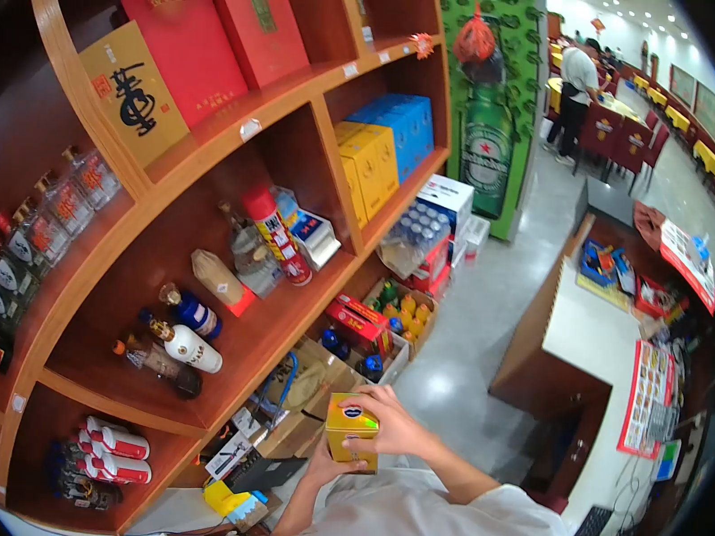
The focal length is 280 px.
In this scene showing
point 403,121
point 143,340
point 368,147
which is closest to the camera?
point 143,340

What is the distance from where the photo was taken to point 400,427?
36.5 cm

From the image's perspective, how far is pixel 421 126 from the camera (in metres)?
0.908

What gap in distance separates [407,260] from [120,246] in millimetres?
1130

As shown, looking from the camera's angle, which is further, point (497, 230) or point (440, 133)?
point (497, 230)

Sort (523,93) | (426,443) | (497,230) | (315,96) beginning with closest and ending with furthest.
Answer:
(426,443)
(315,96)
(523,93)
(497,230)

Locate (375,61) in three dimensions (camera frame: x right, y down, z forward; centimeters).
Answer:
(4.9, -45.8, 48.8)

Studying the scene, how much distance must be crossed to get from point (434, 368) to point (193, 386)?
145.9 centimetres

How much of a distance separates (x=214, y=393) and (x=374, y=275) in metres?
1.171

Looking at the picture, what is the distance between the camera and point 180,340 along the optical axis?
498 millimetres

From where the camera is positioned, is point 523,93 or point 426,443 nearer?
point 426,443

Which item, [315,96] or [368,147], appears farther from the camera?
[368,147]

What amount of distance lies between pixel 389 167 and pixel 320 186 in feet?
0.971

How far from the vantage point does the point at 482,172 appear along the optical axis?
1.622m

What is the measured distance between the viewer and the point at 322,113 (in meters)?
0.445

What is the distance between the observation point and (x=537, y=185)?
243.2 centimetres

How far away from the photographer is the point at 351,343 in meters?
1.392

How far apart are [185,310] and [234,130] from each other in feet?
1.453

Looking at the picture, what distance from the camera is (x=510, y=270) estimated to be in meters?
1.749

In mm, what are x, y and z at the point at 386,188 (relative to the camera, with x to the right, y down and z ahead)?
(95, -254, 860)

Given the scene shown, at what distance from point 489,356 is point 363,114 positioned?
147.4cm

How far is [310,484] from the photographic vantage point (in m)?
0.397

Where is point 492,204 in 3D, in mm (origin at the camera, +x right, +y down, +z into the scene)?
(928, -429, 1696)
